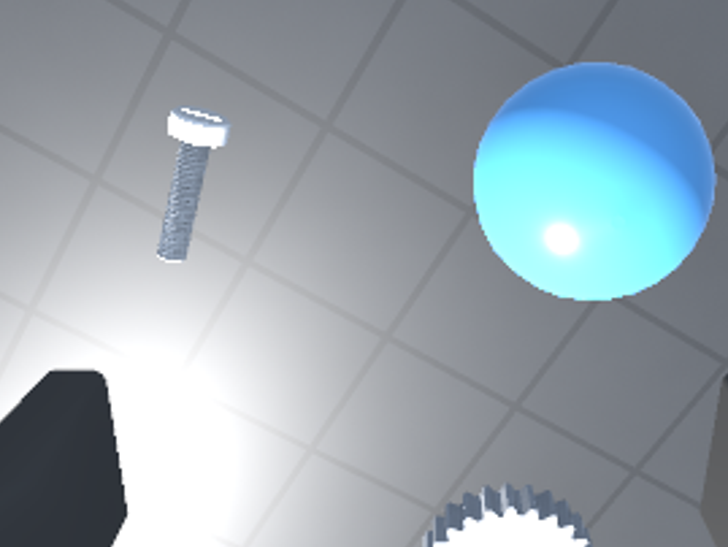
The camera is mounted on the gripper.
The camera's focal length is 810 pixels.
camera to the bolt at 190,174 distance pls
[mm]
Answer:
About 215 mm
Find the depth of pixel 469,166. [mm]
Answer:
About 220 mm
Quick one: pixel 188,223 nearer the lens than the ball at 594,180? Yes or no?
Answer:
No
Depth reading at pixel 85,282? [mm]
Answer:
About 242 mm
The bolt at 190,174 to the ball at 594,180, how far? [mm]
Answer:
About 106 mm
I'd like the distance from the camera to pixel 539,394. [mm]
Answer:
About 248 mm
